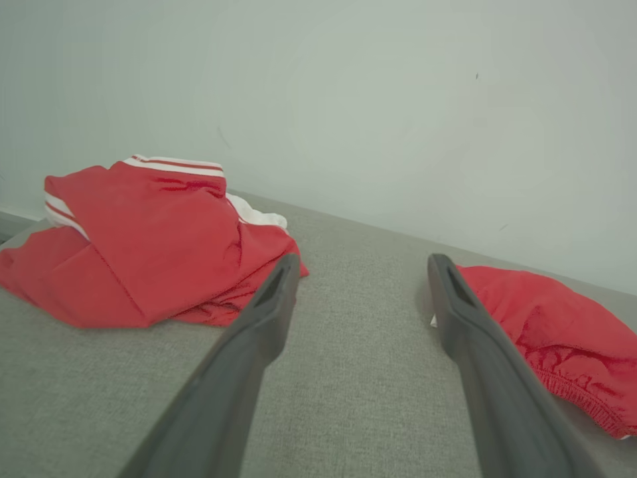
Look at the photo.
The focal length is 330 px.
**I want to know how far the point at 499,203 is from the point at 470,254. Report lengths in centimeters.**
18 cm

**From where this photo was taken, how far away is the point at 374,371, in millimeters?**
248 mm

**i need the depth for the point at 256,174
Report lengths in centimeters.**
61 cm

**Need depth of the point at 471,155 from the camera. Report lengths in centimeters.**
54 cm

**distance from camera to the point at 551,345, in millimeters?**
246 mm

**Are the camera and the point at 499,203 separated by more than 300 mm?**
yes

